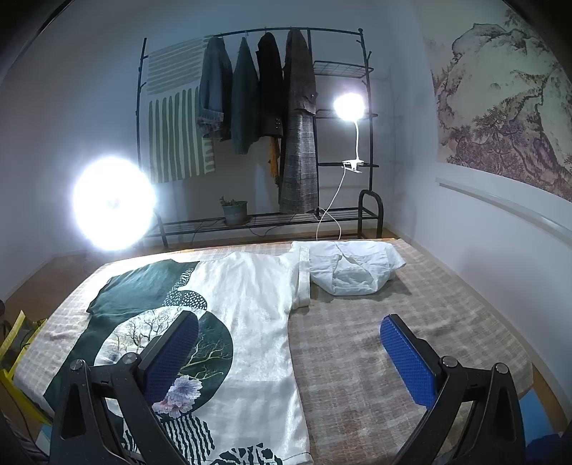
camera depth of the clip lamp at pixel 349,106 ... 0.792 m
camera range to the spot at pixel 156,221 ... 1.302 m
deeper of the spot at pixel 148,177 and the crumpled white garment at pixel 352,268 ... the spot at pixel 148,177
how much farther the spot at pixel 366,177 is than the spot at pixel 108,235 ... 0.971 m
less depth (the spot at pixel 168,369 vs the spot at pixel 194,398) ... the spot at pixel 168,369
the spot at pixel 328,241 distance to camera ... 0.629 m
